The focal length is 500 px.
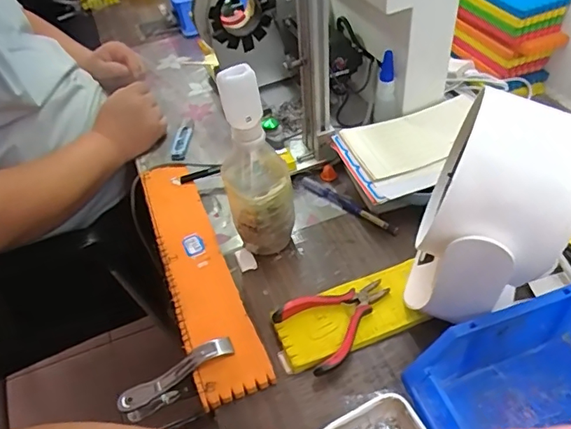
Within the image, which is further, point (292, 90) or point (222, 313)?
point (292, 90)

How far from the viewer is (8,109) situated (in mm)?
615

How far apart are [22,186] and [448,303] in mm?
473

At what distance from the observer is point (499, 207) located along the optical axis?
0.358m

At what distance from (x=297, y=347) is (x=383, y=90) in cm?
35.2

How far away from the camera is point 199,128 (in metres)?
0.791

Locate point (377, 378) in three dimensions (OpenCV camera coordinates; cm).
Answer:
(8.4, 14.9, 45.0)

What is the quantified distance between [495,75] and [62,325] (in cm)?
76.1

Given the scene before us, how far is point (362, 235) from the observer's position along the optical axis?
1.921 feet

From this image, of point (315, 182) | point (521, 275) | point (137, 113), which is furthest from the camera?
point (137, 113)

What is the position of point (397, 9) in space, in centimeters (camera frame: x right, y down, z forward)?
(12.2, -22.4, 54.2)

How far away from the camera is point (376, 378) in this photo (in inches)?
17.72

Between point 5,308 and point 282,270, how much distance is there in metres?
0.433

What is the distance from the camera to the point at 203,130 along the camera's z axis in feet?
2.573

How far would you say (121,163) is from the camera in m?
0.736

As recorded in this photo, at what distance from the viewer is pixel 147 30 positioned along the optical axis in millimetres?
1139

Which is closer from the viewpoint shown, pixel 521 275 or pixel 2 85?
pixel 521 275

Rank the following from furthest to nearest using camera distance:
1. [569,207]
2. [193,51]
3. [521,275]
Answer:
[193,51]
[521,275]
[569,207]

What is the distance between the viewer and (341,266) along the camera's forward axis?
551 millimetres

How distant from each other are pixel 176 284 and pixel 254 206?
12.4 centimetres

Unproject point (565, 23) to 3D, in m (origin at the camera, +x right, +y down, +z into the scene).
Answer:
(0.386, -0.263, 0.683)

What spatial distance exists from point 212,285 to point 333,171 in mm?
234

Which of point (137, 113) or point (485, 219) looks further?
point (137, 113)
